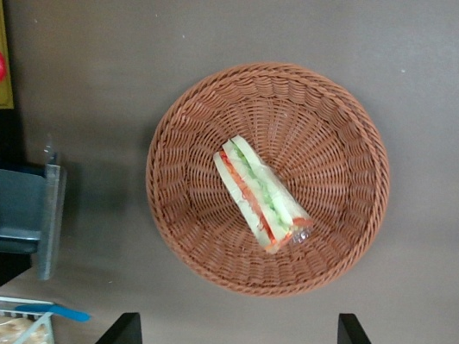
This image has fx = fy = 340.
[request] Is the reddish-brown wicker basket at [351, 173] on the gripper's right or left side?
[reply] right
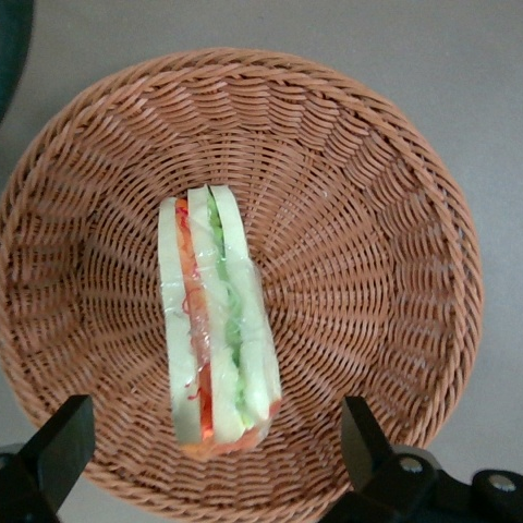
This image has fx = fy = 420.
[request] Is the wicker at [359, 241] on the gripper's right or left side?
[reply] right
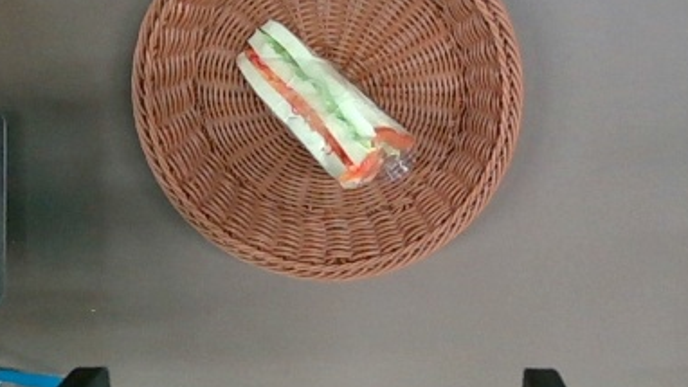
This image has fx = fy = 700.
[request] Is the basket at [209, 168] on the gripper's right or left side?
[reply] left
